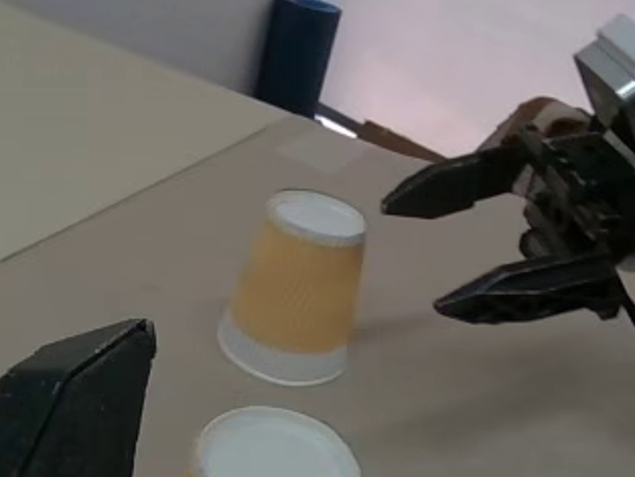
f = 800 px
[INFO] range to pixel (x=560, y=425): 427 mm
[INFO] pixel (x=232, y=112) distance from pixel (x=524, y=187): 440 mm
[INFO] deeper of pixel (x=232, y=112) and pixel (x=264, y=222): pixel (x=232, y=112)
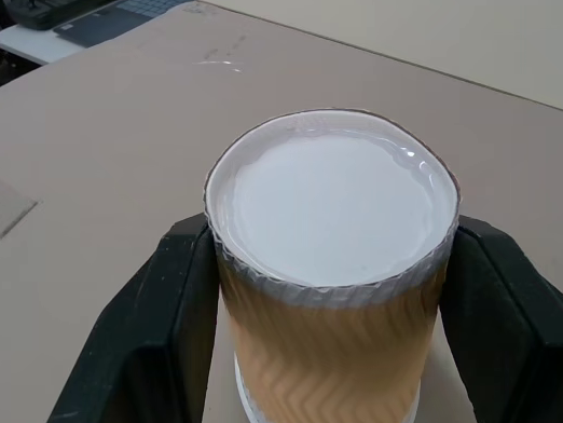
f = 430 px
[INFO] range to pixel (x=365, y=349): 82 mm
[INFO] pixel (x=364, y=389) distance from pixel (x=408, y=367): 12 mm
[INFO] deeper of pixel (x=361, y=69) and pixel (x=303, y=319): pixel (x=361, y=69)
